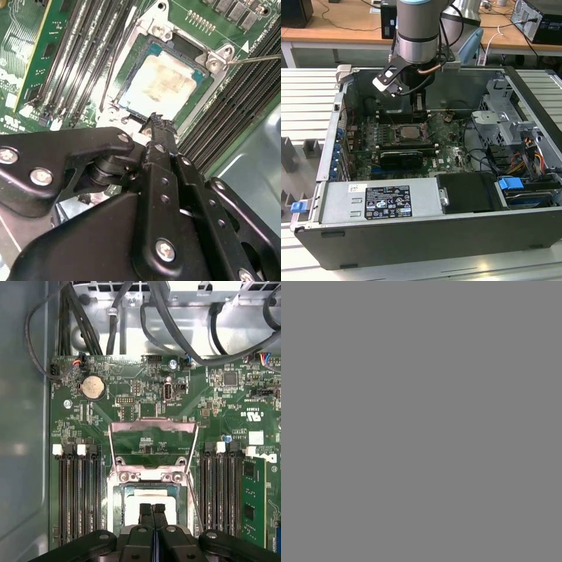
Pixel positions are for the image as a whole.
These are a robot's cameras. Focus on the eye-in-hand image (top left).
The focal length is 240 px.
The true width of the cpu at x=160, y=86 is 1.7in.
